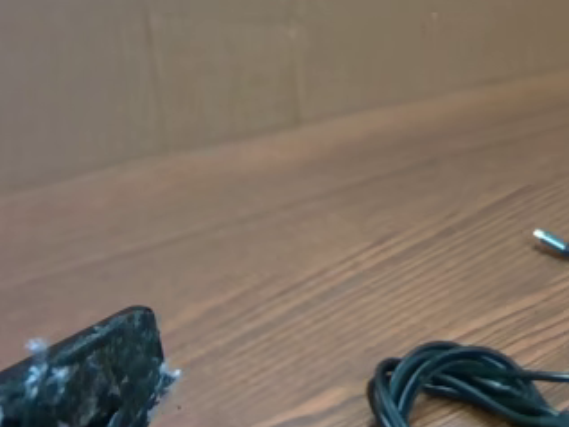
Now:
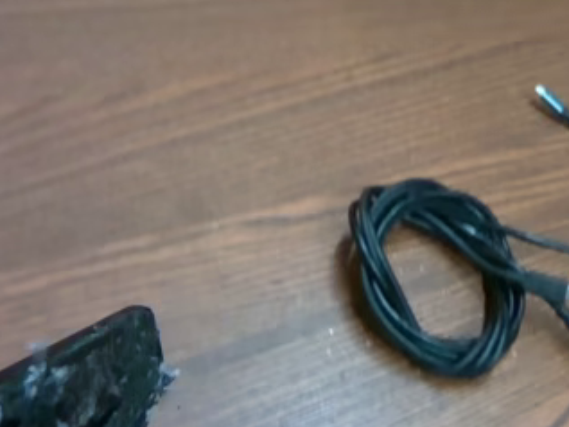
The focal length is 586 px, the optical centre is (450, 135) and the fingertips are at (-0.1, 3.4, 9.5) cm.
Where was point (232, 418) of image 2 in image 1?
out of view
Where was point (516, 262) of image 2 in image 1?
[549, 407]
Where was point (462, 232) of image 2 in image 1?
[487, 387]
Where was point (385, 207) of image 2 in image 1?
[402, 378]
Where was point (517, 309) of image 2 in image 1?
out of view
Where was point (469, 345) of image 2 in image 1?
out of view
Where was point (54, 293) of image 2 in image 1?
out of view
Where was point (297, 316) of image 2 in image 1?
out of view
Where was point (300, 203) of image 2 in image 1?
[322, 397]
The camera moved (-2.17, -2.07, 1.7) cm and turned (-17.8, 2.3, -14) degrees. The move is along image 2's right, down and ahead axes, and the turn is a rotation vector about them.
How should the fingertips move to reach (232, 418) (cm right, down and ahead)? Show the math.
Same point in image 1: out of view, so can't triangulate
Depth by eye: about 25.4 cm
Right of the camera: about -9.6 cm
Down from the camera: about 12.4 cm
From the fingertips = (right, down, depth) - fingertips = (-9.6, 12.4, 25.4) - (-0.1, 3.4, 9.5) = (-9.5, 9.0, 15.9) cm
Between the fingers? no
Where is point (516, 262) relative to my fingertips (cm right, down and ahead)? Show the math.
Same point in image 1: (549, 407)
Lens distortion: small
Corrected for the turn = (549, 407) rotated by (17.8, -2.3, 14) degrees = (476, 220)
Disparity in y = 220 - 262 = -42 px
Pixels from centre = 220 - 135 = 85 px
Depth = (focal length * move down - pixels from centre * move ahead) / disparity = (586 * (-2.07) - 85 * 1.7) / (-42) = (-1213.02 - 144.5) / (-42) = -1357.52 / (-42) = 32.3 cm
Right of the camera = (x - centre x) * depth / focal length = (516 - 450) * 32.3 / 586 = 3.6 cm
Down from the camera = (y - centre y) * depth / focal length = (262 - 135) * 32.3 / 586 = 7.0 cm
From the fingertips = (right, down, depth) - fingertips = (3.6, 7.0, 32.3) - (-0.1, 3.4, 9.5) = (3.7, 3.6, 22.8) cm
Between the fingers? no
